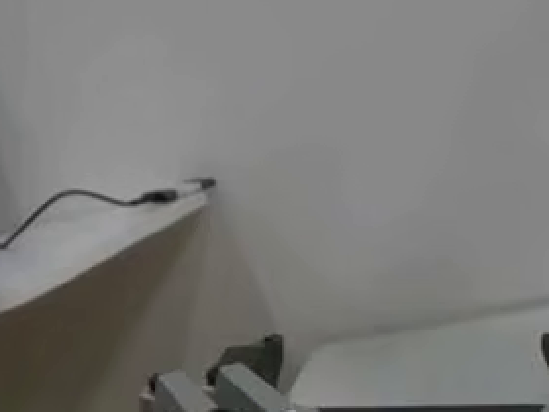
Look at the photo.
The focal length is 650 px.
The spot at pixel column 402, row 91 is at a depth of 68.5cm.
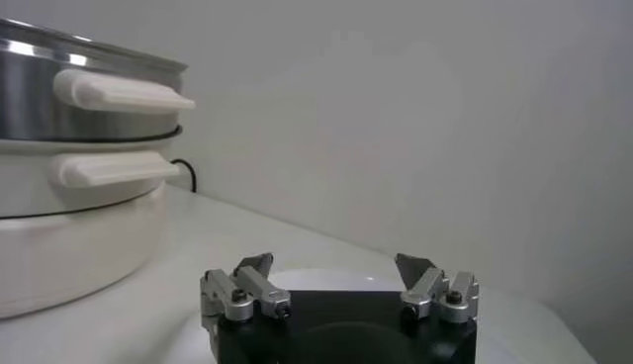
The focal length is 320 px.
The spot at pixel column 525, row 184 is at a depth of 44.1cm.
